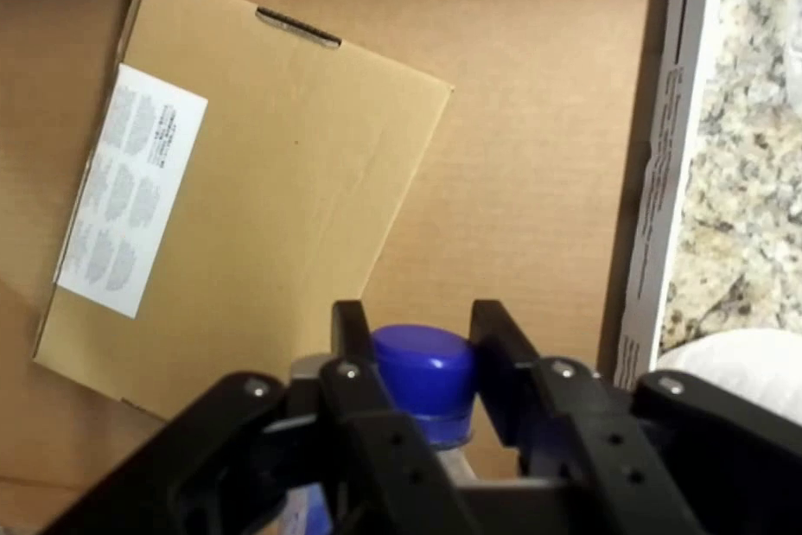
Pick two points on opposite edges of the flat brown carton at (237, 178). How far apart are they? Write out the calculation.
Physical size: about 22.5 cm
Endpoints: (144, 408), (301, 24)
Apparent size = sqrt((301 - 144)^2 + (408 - 24)^2) = 415 px
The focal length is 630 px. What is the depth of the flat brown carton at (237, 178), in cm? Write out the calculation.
Depth = focal length * physical size / apparent size = 630 * 22.5 / 415 = 34.2 cm
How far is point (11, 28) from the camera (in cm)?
35.8
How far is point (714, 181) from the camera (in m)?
0.315
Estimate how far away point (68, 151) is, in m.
0.368
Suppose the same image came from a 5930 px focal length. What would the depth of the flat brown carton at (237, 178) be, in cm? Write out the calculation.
Depth = focal length * physical size / apparent size = 5930 * 22.5 / 415 = 321.5 cm
